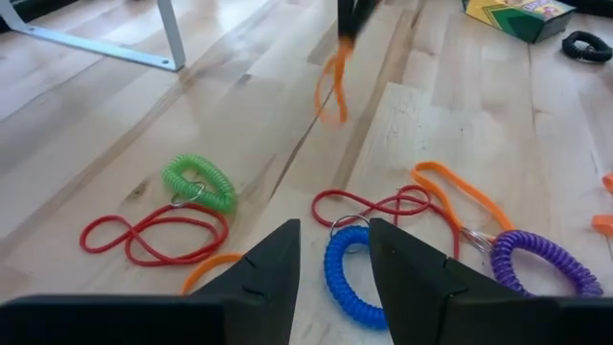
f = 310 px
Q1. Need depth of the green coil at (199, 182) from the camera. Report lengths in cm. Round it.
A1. 21 cm

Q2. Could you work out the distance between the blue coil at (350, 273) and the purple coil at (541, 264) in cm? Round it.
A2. 11 cm

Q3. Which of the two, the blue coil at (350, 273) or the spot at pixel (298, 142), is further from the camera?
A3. the spot at pixel (298, 142)

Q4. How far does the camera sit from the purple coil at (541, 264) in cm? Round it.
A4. 18 cm

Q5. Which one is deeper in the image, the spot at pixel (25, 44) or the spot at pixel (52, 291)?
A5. the spot at pixel (25, 44)

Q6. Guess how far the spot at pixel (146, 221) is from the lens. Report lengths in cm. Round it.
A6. 19 cm

